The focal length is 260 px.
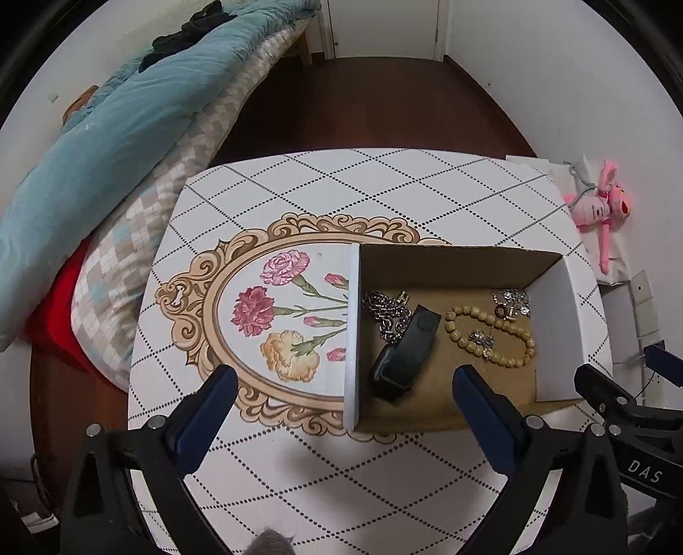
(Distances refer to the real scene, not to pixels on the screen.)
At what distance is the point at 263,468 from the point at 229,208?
0.938 feet

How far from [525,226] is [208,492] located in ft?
1.469

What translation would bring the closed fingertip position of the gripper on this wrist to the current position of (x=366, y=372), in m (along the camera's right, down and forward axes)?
(0.019, 0.032, 0.075)

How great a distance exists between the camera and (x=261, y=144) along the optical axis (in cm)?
100.2

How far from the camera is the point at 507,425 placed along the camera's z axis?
6.4 centimetres

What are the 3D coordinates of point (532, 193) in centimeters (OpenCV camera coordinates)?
(25.6, -13.1, 27.0)

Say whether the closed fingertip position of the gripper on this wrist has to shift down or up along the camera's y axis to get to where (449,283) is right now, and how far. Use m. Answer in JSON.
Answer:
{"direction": "up", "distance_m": 0.041}

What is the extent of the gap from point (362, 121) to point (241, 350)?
3.839 feet

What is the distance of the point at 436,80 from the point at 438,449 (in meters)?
1.894

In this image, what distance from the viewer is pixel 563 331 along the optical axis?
0.156 metres

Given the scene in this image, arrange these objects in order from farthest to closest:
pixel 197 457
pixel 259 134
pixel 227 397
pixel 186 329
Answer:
pixel 259 134
pixel 186 329
pixel 227 397
pixel 197 457

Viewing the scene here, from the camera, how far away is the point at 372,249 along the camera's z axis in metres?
0.176

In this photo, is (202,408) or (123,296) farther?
(123,296)

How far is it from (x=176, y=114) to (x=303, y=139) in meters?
0.781

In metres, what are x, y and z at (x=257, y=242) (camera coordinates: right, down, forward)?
(-0.091, -0.051, 0.266)

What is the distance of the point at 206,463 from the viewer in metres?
0.182

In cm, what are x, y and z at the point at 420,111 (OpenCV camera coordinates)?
(38.7, -89.5, 104.9)

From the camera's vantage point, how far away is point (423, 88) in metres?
1.163

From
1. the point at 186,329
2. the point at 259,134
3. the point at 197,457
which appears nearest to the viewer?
the point at 197,457

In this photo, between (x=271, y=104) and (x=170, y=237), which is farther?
(x=271, y=104)

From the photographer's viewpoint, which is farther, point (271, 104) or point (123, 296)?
point (271, 104)

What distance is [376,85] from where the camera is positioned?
46.69 inches

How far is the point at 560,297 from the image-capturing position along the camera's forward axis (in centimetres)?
16.3

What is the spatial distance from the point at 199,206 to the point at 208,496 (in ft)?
1.120

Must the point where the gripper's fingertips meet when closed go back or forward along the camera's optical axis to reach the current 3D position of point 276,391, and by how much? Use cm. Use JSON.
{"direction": "forward", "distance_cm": 7.7}

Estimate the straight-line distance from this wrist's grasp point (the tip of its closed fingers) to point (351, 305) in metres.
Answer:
0.037

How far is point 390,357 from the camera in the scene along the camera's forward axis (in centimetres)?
16.6
